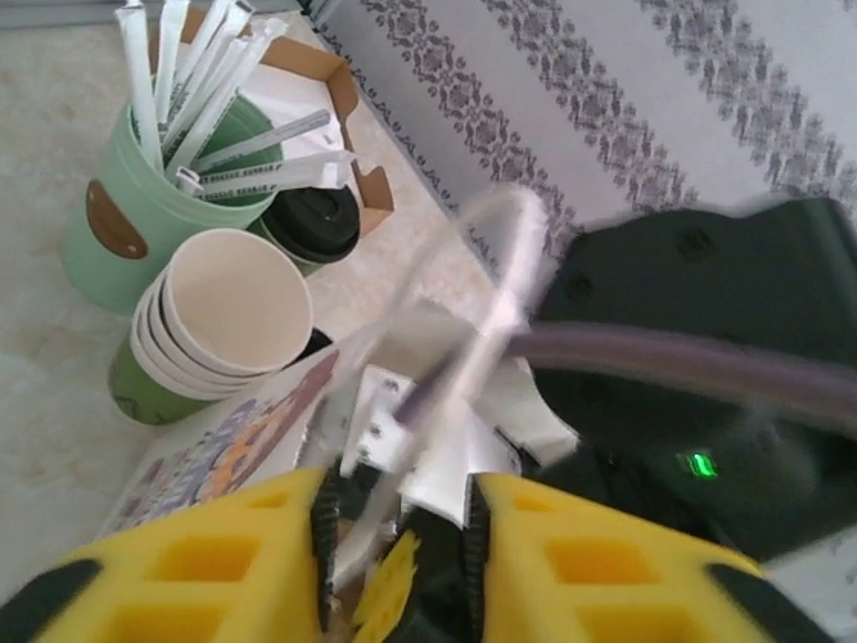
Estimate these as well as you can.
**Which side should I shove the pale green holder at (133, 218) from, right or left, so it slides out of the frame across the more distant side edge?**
Left.

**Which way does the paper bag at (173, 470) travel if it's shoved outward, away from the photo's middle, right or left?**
Left.

